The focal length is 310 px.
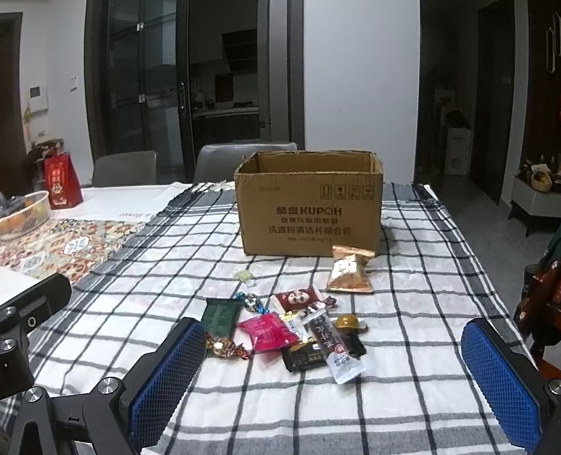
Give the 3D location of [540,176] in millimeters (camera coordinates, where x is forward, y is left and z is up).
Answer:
(1684, -1889, 391)

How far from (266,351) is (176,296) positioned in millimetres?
183

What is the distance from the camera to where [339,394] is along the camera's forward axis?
0.275 m

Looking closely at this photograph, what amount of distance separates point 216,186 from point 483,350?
912 mm

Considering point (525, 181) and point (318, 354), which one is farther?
point (525, 181)

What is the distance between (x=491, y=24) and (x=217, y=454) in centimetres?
364.0

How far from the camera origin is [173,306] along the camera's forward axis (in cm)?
42.6

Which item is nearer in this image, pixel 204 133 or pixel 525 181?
pixel 525 181

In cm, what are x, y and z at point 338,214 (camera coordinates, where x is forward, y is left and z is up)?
(47.4, -8.9, 2.0)

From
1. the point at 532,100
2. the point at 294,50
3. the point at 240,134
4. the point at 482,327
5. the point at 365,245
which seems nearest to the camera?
the point at 482,327

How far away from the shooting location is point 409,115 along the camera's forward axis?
1.411 m

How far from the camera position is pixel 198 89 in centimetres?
379.3

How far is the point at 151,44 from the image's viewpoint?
162.2 centimetres

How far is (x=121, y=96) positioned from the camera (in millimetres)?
1819

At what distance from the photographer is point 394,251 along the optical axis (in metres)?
0.509

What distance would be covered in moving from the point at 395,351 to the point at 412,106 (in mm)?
1412

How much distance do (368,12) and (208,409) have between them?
1.638m

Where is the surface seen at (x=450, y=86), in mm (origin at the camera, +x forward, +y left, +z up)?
(3092, -1990, 1752)

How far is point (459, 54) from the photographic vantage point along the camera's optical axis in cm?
281.9

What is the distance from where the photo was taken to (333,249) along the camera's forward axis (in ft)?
1.556

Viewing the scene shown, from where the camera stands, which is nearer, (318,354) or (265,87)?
(318,354)

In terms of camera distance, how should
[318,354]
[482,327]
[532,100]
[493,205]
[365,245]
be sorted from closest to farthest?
[482,327] < [318,354] < [365,245] < [532,100] < [493,205]

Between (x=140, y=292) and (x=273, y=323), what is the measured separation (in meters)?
0.249
